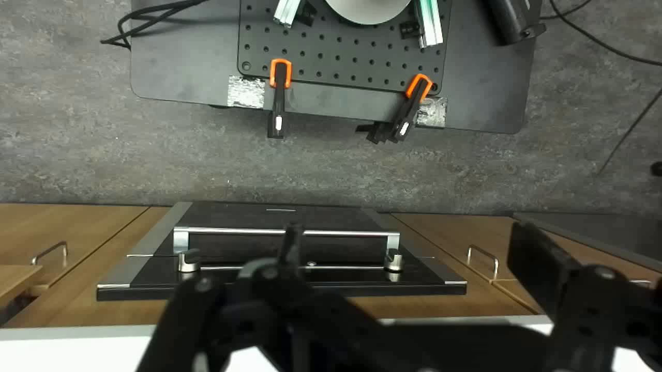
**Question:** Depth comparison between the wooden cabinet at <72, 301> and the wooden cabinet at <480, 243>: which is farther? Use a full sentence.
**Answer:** Between the wooden cabinet at <72, 301> and the wooden cabinet at <480, 243>, the object deeper in the scene is the wooden cabinet at <480, 243>.

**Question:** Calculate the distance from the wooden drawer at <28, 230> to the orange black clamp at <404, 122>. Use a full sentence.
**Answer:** A straight line from the wooden drawer at <28, 230> to the orange black clamp at <404, 122> would be 92.1 cm long.

